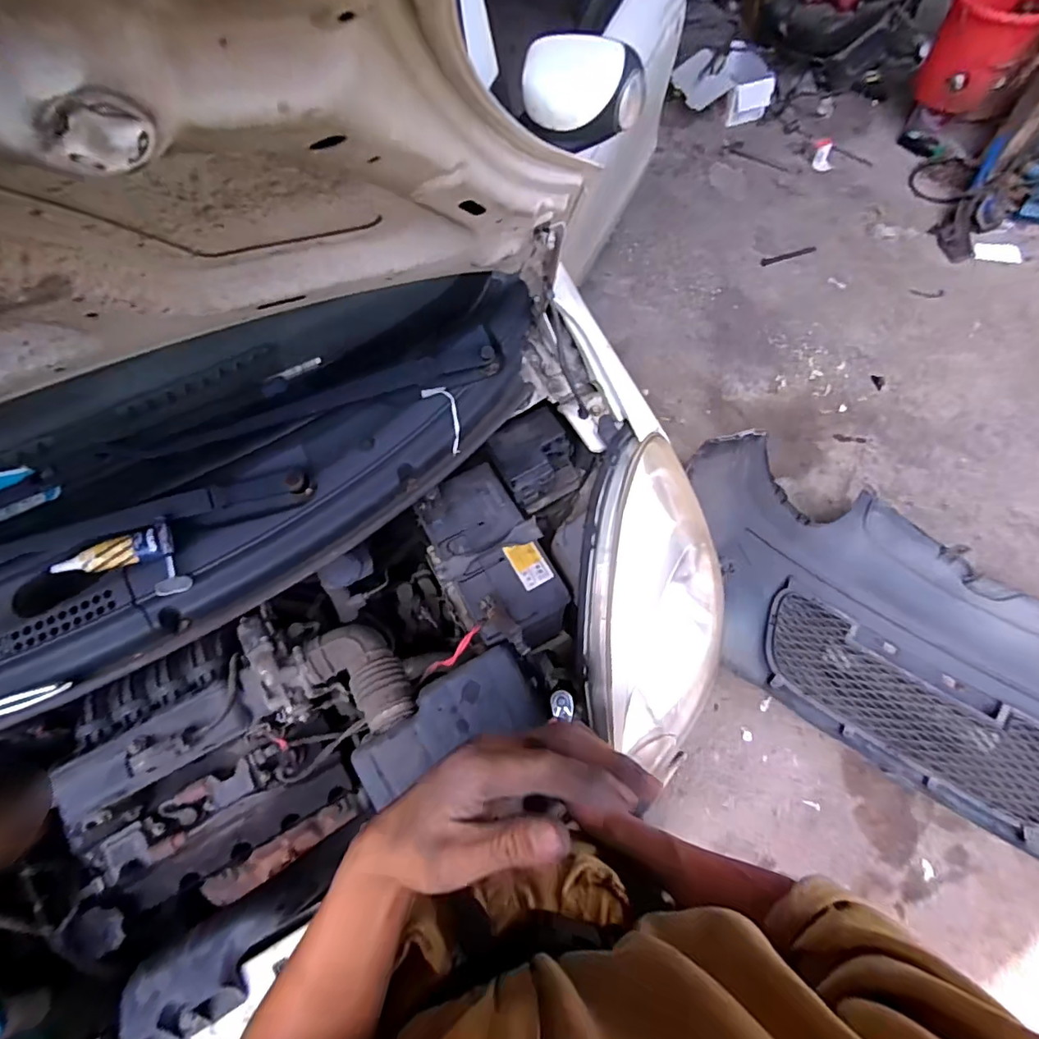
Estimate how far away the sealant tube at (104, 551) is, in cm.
56.4
